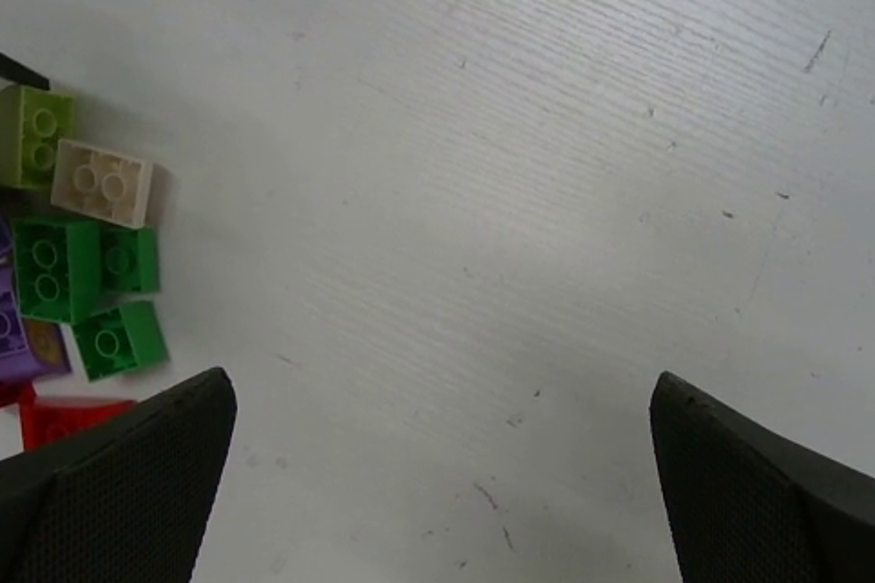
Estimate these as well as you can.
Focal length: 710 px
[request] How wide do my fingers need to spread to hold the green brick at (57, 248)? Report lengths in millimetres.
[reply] 38 millimetres, roughly.
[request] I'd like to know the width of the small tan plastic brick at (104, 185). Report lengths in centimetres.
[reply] Maybe 3.1 centimetres.
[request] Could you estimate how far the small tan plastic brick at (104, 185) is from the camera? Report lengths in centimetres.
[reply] Roughly 32.8 centimetres.
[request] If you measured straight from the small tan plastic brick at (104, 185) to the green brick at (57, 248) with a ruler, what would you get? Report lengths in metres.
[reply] roughly 0.036 metres
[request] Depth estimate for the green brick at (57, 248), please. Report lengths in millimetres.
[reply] Depth: 323 millimetres.
